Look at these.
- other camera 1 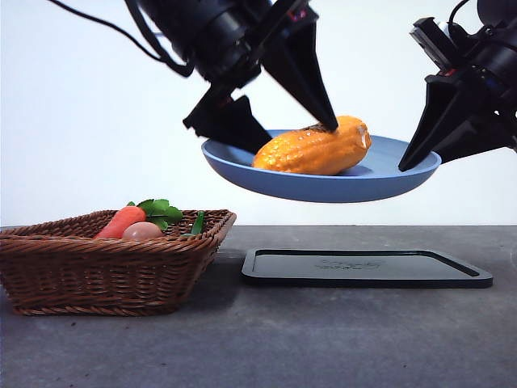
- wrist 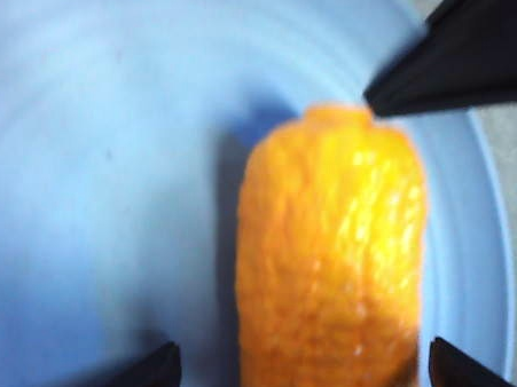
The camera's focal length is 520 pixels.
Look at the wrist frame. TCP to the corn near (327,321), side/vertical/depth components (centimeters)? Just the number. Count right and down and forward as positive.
[0.3, -1.4, -0.8]
